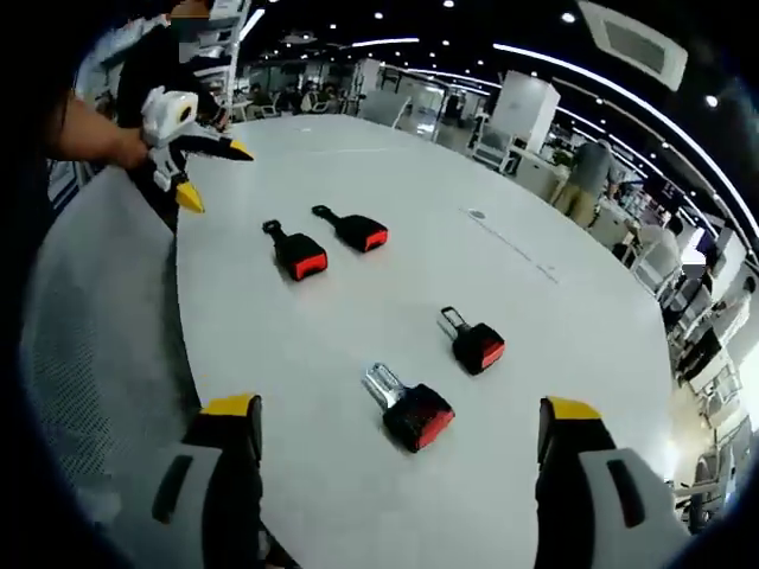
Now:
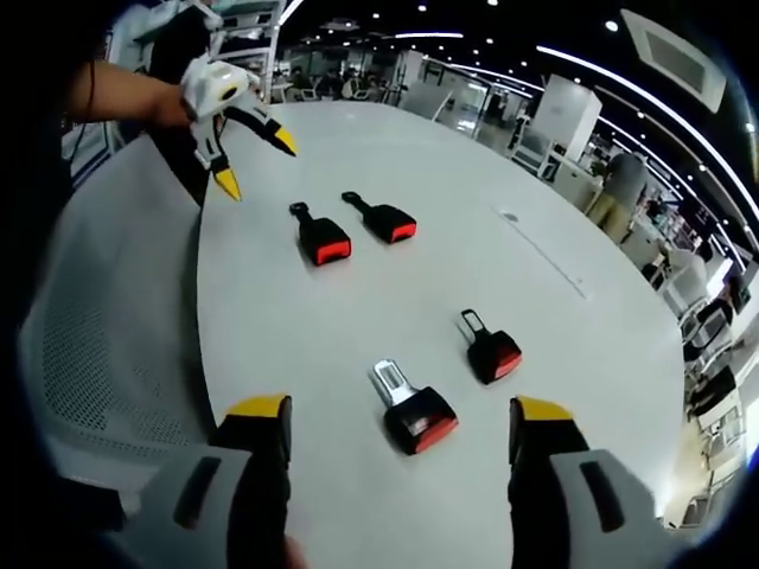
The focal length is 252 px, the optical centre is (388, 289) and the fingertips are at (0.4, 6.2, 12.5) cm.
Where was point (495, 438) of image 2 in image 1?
[492, 426]
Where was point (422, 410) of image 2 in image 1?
[419, 407]
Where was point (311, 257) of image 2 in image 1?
[290, 273]
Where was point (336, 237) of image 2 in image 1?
[312, 251]
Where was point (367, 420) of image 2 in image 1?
[365, 423]
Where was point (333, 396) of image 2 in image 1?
[325, 401]
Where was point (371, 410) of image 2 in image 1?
[369, 413]
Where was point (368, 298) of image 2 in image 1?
[348, 306]
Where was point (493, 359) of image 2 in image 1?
[478, 351]
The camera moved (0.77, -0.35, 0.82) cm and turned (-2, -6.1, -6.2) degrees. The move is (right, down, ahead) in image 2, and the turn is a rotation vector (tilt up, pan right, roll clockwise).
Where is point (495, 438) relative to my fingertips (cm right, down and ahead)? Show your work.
Match in image 1: (492, 426)
Lens distortion: too large to triangulate
Estimated depth ≈ 19.9 cm
Right of the camera ≈ 10.5 cm
Down from the camera ≈ 14.5 cm
From the fingertips = (right, down, depth) - fingertips = (10.5, 14.5, 19.9) - (0.4, 6.2, 12.5) = (10.1, 8.3, 7.4) cm
Would the fingertips close on that exact spot? no
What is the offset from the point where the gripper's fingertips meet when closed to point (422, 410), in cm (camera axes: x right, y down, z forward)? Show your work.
Match in image 1: (419, 407)
Lens distortion: too large to triangulate
Estimated depth ≈ 18.8 cm
Right of the camera ≈ 2.8 cm
Down from the camera ≈ 9.9 cm
From the fingertips = (right, down, depth) - fingertips = (2.8, 9.9, 18.8) - (0.4, 6.2, 12.5) = (2.4, 3.7, 6.3) cm
Would the fingertips close on that exact spot? no
